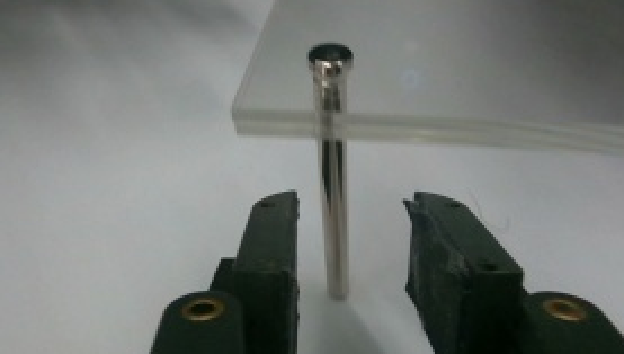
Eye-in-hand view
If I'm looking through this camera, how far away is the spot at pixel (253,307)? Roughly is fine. 7 centimeters
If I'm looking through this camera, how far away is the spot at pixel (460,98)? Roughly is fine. 17 centimeters
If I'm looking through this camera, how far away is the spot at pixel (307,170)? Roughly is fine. 16 centimeters
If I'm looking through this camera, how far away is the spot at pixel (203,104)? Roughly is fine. 18 centimeters
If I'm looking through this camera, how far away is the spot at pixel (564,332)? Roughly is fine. 6 centimeters
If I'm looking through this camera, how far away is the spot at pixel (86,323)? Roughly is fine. 13 centimeters
